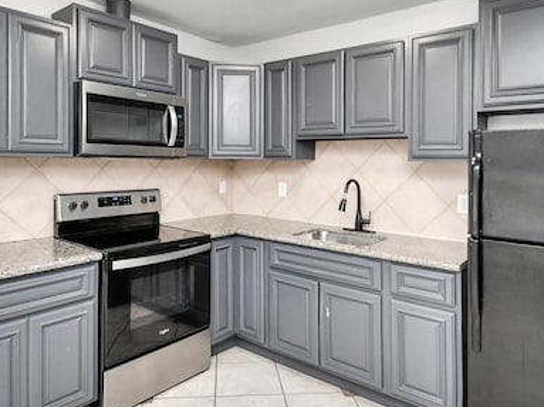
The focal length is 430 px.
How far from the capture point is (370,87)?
269 centimetres

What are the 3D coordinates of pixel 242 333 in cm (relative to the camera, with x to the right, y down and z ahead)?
(-22, 92, 312)

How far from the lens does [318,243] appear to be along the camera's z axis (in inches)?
104

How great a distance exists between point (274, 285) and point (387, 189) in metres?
1.01

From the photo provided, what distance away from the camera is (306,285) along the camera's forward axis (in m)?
2.75

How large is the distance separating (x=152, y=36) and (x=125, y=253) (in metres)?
1.36

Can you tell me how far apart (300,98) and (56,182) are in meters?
1.71

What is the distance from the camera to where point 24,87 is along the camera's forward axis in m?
2.11

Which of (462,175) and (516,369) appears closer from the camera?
(516,369)

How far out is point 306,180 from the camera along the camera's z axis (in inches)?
134

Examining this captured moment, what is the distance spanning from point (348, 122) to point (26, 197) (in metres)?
2.03

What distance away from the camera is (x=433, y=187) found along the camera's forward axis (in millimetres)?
2765

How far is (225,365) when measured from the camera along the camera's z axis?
2.95m

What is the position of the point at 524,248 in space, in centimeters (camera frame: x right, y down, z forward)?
(105, 18, 185)

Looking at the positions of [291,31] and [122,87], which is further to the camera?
[291,31]

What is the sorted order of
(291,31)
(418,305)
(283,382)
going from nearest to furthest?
(418,305)
(283,382)
(291,31)

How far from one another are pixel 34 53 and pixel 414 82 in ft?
6.87

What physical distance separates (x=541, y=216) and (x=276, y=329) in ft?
5.72

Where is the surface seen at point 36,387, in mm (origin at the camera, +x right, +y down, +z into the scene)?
(-1108, 859, 2051)

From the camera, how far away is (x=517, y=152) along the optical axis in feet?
6.03

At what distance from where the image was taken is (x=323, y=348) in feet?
8.86

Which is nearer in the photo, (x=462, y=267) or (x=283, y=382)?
(x=462, y=267)

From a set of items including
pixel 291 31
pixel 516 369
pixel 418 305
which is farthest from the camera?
pixel 291 31
